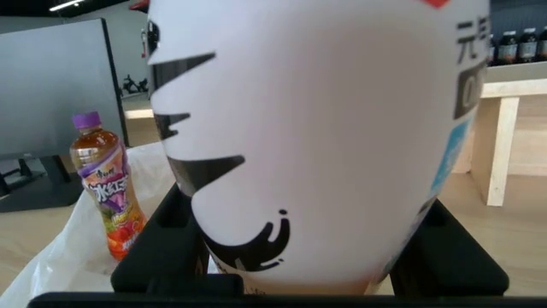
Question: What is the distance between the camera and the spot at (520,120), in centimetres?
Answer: I'd say 40.9cm.

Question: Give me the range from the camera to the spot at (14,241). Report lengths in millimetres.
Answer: The depth is 558mm.

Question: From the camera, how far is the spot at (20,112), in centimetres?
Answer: 72.3cm or so.

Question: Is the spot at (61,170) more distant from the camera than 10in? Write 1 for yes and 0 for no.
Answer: 1

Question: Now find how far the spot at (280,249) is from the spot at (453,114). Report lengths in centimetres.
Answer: Approximately 4.8cm.

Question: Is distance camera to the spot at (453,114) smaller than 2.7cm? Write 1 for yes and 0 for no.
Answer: 0

